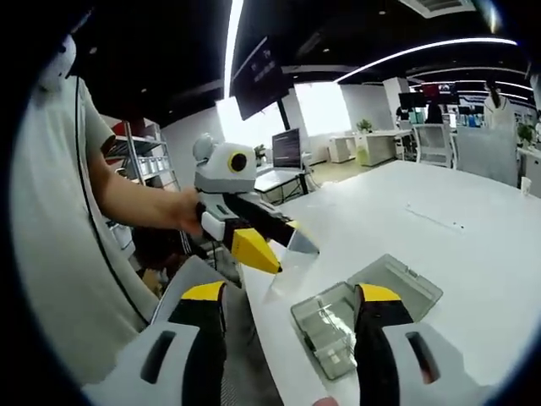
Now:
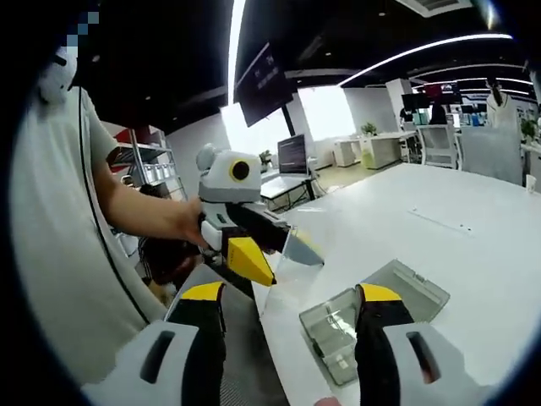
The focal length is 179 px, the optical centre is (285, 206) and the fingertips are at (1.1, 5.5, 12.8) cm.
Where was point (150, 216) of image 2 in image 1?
[144, 205]
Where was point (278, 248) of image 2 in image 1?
[276, 237]
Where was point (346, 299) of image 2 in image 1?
[337, 293]
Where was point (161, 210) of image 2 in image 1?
[155, 199]
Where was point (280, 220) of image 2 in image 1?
[276, 211]
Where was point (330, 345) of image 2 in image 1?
[322, 339]
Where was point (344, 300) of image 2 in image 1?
[336, 294]
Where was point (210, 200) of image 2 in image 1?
[208, 191]
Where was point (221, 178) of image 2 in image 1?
[220, 169]
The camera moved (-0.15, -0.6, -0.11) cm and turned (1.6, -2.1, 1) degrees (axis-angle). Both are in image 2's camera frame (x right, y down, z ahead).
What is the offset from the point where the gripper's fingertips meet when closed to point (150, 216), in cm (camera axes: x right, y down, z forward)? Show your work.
Same point in image 1: (144, 205)
Lens distortion: too large to triangulate
Depth by eye ≈ 22.9 cm
Right of the camera ≈ -21.8 cm
Down from the camera ≈ 1.6 cm
Offset = (right, down, depth) - fingertips = (-21.8, 1.6, 22.9) - (1.1, 5.5, 12.8) = (-22.9, -3.9, 10.1) cm
Would closing now pinch that exact spot? no
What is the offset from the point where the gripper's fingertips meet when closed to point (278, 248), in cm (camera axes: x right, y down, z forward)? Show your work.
Same point in image 1: (276, 237)
Lens distortion: small
Without the rotation = (276, 237) rotated by (-1.6, 2.1, -1) degrees = (283, 242)
Disparity in y = 242 - 248 = -6 px, too small to triangulate
Depth by eye ≈ 19.2 cm
Right of the camera = (x - centre x) × depth / focal length = (278 - 285) × 19.2 / 179 = -0.8 cm
Down from the camera = (y - centre y) × depth / focal length = (248 - 206) × 19.2 / 179 = 4.5 cm
Offset = (right, down, depth) - fingertips = (-0.8, 4.5, 19.2) - (1.1, 5.5, 12.8) = (-1.9, -1.0, 6.4) cm
Would closing now pinch that exact spot? no
